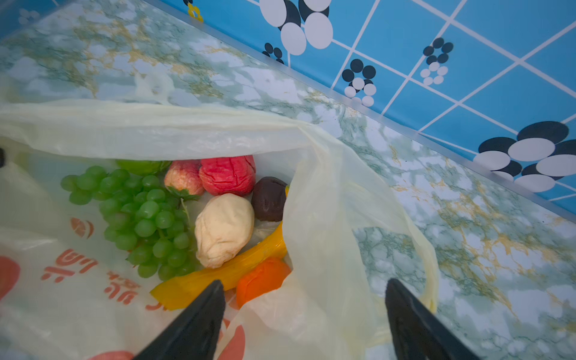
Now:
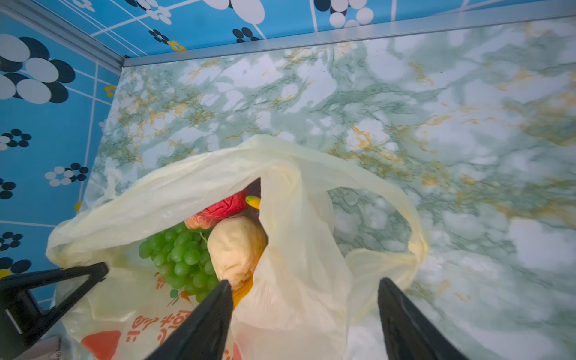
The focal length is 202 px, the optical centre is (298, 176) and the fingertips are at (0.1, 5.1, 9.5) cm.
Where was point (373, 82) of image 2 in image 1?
[366, 145]
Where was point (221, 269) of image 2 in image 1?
[211, 241]
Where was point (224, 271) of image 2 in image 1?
[215, 243]
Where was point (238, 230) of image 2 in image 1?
[244, 209]
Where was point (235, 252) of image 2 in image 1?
[237, 229]
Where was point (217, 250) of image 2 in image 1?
[218, 219]
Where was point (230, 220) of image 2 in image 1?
[237, 197]
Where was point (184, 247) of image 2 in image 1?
[158, 205]
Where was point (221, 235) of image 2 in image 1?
[227, 206]
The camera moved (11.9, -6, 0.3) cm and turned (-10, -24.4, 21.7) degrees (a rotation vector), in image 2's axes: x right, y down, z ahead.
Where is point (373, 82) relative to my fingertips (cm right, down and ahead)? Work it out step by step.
Same point in image 1: (366, 145)
Lens distortion: small
Corrected for the turn = (366, 145) rotated by (10, 24.4, -21.7) degrees = (460, 42)
Shift in x = 460 - 373 = 87 px
Pixels from centre = 460 - 298 = 162 px
Depth = (focal length × move right - pixels from centre × move ahead) / shift = (202 × 11.9 - 162 × 0.3) / 87 = (2403.8 - 48.6) / 87 = 2355.2 / 87 = 27.1 cm
Right of the camera ≈ 10.0 cm
Down from the camera ≈ -11.8 cm
Offset = (right, down, depth) - fingertips = (10.0, -11.8, 27.1) - (0.1, 5.1, 9.5) = (9.9, -16.9, 17.6) cm
Is that point where the fingertips would close? no
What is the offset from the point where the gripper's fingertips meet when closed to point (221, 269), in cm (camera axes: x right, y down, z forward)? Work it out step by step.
Same point in image 1: (211, 241)
Lens distortion: small
Corrected for the turn = (211, 241) rotated by (10, 24.4, -21.7) degrees = (322, 211)
Shift in x = 322 - 221 = 101 px
Pixels from centre = 322 - 298 = 24 px
Depth = (focal length × move right - pixels from centre × move ahead) / shift = (202 × 11.9 - 24 × 0.3) / 101 = (2403.8 - 7.2) / 101 = 2396.6 / 101 = 23.7 cm
Right of the camera ≈ -9.1 cm
Down from the camera ≈ 10.3 cm
Offset = (right, down, depth) - fingertips = (-9.1, 10.3, 23.7) - (0.1, 5.1, 9.5) = (-9.2, 5.2, 14.2) cm
Is that point where the fingertips would close? no
